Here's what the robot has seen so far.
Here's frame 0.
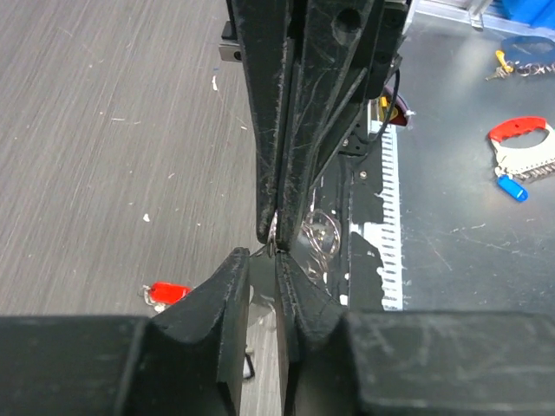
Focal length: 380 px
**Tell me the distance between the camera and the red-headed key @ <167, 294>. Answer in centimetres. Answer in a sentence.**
The red-headed key @ <167, 294> lies at roughly 40.7 cm from the camera.

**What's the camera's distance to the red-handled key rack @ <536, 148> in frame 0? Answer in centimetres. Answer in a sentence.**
Relative to the camera, the red-handled key rack @ <536, 148> in frame 0 sits at a depth of 59.4 cm.

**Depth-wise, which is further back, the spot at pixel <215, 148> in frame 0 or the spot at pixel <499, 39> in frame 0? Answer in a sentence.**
Of the spot at pixel <215, 148> in frame 0 and the spot at pixel <499, 39> in frame 0, the one farther from the camera is the spot at pixel <499, 39> in frame 0.

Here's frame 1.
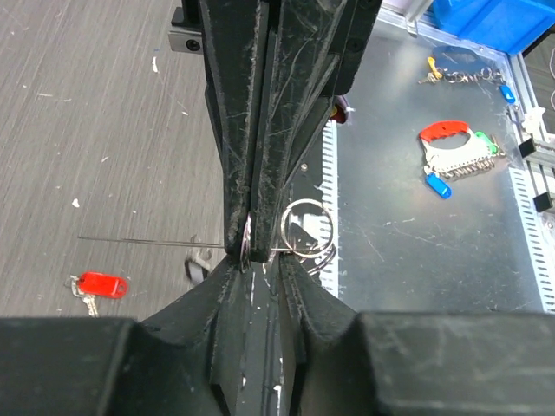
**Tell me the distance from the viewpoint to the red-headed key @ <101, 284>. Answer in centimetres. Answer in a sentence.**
By my estimate, the red-headed key @ <101, 284> is 37.8 cm from the camera.

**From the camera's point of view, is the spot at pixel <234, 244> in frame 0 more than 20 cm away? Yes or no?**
yes

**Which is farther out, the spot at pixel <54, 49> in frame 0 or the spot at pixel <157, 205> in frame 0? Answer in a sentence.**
As for the spot at pixel <54, 49> in frame 0 and the spot at pixel <157, 205> in frame 0, the farther away is the spot at pixel <54, 49> in frame 0.

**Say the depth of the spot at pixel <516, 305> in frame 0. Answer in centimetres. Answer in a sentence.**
The spot at pixel <516, 305> in frame 0 sits 47.5 cm from the camera.

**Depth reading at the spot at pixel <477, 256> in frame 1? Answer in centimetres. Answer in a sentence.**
The picture puts the spot at pixel <477, 256> in frame 1 at a depth of 56.4 cm.

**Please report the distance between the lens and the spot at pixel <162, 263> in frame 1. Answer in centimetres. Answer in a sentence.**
The distance between the lens and the spot at pixel <162, 263> in frame 1 is 41.3 cm.

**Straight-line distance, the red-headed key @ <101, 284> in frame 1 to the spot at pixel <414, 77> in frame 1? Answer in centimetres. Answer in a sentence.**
In the real scene, the red-headed key @ <101, 284> in frame 1 and the spot at pixel <414, 77> in frame 1 are separated by 62.7 cm, point to point.

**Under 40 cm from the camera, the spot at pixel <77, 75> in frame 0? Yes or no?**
no

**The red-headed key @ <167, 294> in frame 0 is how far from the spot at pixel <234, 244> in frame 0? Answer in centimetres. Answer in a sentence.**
In the real scene, the spot at pixel <234, 244> in frame 0 and the red-headed key @ <167, 294> in frame 0 are separated by 9.6 cm, point to point.

